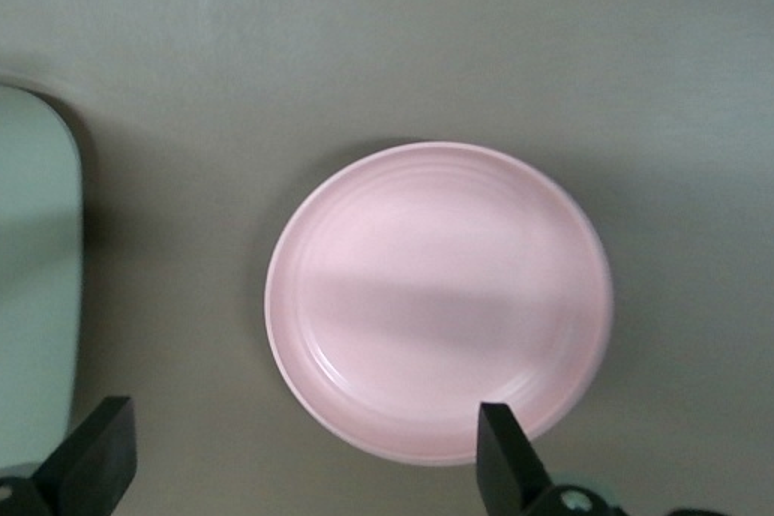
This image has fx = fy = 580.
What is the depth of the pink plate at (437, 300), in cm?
34.3
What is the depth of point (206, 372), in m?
0.379
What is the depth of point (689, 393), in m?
0.364
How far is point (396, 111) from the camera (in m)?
0.339
